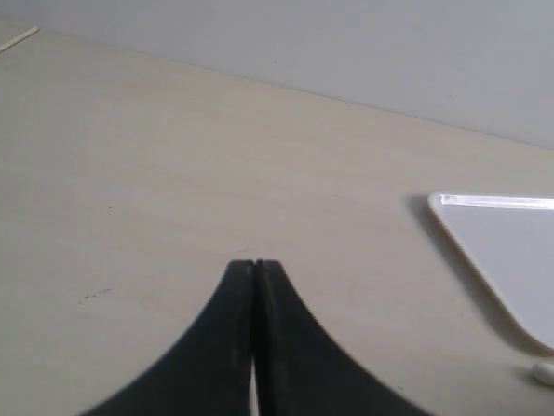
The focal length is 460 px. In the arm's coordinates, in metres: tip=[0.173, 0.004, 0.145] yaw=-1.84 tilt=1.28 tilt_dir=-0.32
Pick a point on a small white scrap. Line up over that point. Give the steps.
Small white scrap: at (542, 371)
Where the gripper would land: below the image
Error right in the image ≈ 0.245 m
Error up in the image ≈ 0.103 m
Image right, in the arm's axes = (cos(yaw), sin(yaw)) = (cos(-1.84), sin(-1.84)) = (-0.266, -0.964)
Image up, in the arm's axes = (-sin(yaw), cos(yaw)) = (0.964, -0.266)
Move = error right · image right + error up · image up = 0.245 · (-0.266, -0.964) + 0.103 · (0.964, -0.266) = (0.034, -0.264) m
Goal = tip + move = (0.173, 0.004) + (0.034, -0.264) = (0.207, -0.260) m
Distance to move = √(0.034² + (-0.264)²) = 0.266 m
Already lined up (within 0.02 m)? 0.266 ≥ 0.02, so no
